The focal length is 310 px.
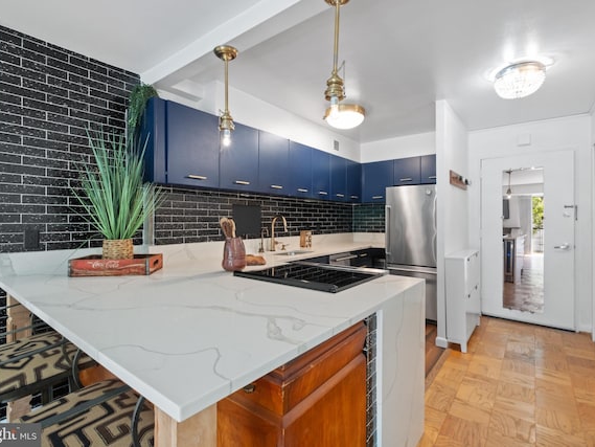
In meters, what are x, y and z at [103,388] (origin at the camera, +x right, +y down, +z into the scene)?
(-0.62, 0.53, 1.00)

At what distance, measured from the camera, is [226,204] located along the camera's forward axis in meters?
2.91

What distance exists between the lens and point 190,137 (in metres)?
2.29

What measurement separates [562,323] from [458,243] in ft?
4.64

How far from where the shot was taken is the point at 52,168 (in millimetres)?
1974

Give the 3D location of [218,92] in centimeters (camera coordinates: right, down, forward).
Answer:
(-66, -108, 255)

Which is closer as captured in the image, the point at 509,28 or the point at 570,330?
the point at 509,28

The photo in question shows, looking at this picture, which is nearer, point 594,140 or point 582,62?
point 582,62

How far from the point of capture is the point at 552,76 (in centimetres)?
244

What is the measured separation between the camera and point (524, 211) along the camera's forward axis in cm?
354

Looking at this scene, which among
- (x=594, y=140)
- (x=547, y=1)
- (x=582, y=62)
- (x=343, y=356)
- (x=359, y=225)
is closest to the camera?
(x=343, y=356)

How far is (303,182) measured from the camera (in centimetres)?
331

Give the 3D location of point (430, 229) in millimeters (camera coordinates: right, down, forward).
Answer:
(1416, 66, 3234)

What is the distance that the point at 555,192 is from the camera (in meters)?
3.37

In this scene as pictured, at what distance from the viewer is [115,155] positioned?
2.11 meters

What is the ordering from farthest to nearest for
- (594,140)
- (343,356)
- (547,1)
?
(594,140), (547,1), (343,356)

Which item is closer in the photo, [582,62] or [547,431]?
[547,431]

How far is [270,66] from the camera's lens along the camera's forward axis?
232cm

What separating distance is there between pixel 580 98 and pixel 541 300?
2.16 metres

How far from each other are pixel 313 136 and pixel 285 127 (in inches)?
19.7

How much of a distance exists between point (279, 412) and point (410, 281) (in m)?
1.00

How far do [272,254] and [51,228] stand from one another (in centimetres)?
174

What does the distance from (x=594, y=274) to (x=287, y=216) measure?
3.26 m
